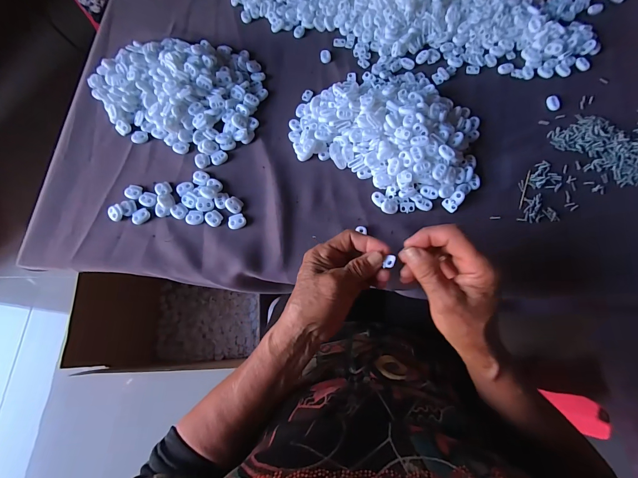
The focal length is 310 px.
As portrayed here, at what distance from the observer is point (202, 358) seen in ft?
2.722

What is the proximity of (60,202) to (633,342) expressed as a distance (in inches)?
33.94

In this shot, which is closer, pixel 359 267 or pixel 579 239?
pixel 359 267

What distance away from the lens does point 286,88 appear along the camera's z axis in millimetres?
461

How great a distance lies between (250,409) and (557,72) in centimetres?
59.8

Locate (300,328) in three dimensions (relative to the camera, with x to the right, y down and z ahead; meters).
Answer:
(-0.016, 0.079, 0.274)

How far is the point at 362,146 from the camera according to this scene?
40.8 cm

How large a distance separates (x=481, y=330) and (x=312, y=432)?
0.158 m

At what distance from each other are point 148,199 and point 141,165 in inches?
2.25

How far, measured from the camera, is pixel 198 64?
435 millimetres

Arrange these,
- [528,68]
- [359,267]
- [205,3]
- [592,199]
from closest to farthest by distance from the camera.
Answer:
[359,267]
[592,199]
[528,68]
[205,3]

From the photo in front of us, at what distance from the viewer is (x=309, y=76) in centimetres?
47.1

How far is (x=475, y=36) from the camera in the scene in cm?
47.3

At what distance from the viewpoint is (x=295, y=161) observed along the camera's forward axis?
0.421 metres

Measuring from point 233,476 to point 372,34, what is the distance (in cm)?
56.3

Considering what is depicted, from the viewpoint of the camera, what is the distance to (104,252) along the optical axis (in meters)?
0.394

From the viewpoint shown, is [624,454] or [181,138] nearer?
[181,138]

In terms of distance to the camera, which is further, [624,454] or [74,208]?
[624,454]

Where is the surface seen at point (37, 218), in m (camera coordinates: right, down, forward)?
(-0.368, -0.027, 0.409)

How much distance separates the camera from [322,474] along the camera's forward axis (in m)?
0.207

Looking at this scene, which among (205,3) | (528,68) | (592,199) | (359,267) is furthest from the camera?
(205,3)

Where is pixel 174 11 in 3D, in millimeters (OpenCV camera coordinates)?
(-238, -376, 516)

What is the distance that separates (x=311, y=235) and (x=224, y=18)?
400 millimetres
